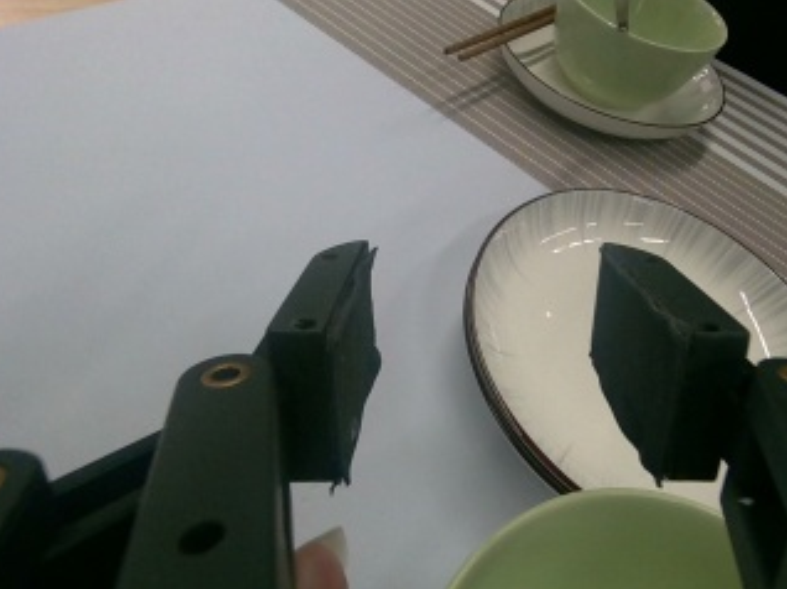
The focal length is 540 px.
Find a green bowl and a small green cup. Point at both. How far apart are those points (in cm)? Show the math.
Green bowl: at (612, 538), depth ≈ 14.2 cm
Small green cup: at (627, 65), depth ≈ 34.9 cm
Difference across the image ≈ 22.7 cm
Depth difference = 34.9 - 14.2 = 20.7 cm
Total distance = sqrt(difference across the image^2 + depth difference^2) = sqrt(22.7^2 + 20.7^2) = 30.7 cm
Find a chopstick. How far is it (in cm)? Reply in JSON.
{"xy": [488, 43], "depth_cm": 39.3}
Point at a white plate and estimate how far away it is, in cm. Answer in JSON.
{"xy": [674, 115], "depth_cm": 39.4}
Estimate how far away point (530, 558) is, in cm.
13.6
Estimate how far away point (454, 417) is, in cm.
23.2
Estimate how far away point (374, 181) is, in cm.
30.7
